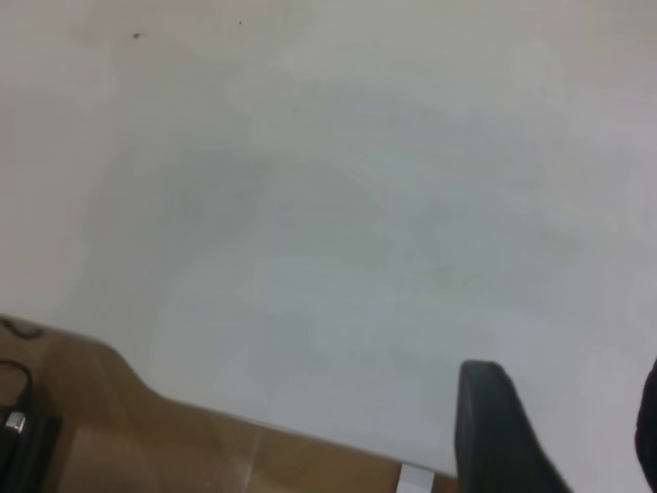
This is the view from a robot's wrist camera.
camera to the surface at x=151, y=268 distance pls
44.5 cm
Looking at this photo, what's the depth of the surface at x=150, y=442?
149.8 cm
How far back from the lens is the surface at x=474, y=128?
48.4 cm
